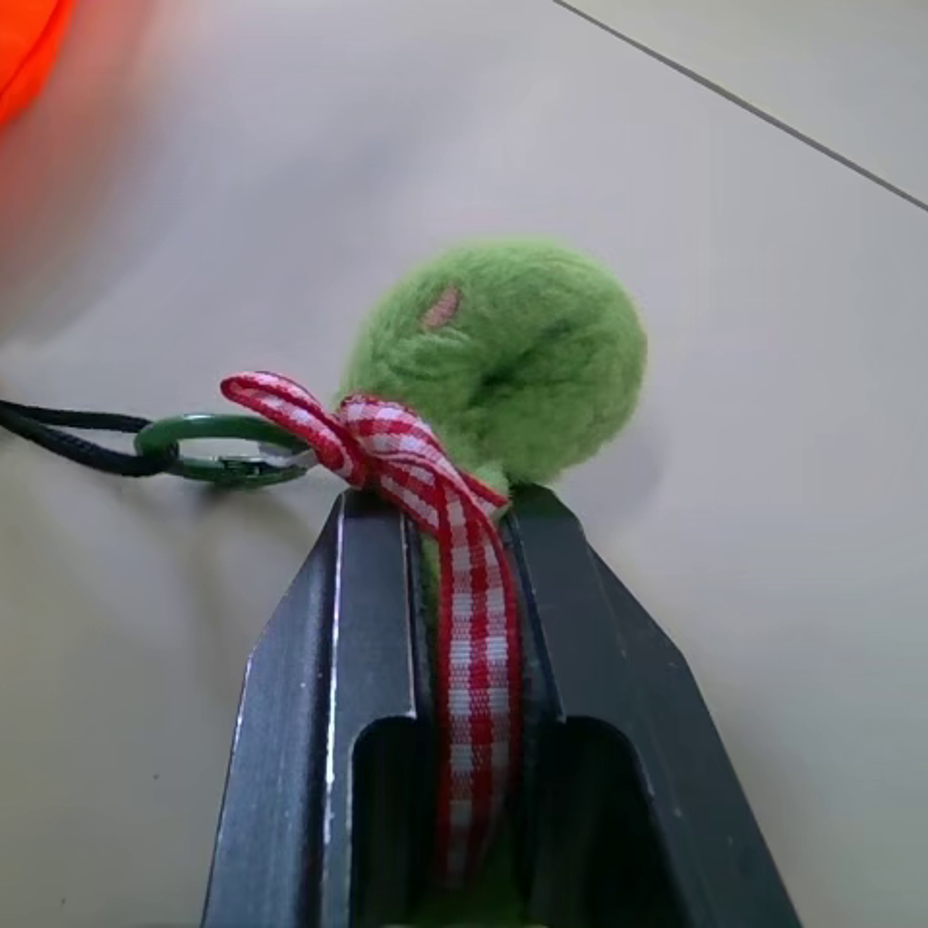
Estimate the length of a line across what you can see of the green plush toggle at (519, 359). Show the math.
Actual size: about 3.3 cm
Endpoints: (401, 284), (621, 424)
Size in the image = sqrt((621 - 401)^2 + (424 - 284)^2) = 261 px
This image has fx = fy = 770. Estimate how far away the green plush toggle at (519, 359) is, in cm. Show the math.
Depth = focal length * actual size / size in the image = 770 * 3.3 / 261 = 9.7 cm
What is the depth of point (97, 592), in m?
0.105
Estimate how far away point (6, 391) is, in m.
0.118
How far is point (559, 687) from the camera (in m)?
0.058
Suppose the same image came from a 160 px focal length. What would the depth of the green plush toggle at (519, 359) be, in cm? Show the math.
Depth = focal length * actual size / size in the image = 160 * 3.3 / 261 = 2.0 cm
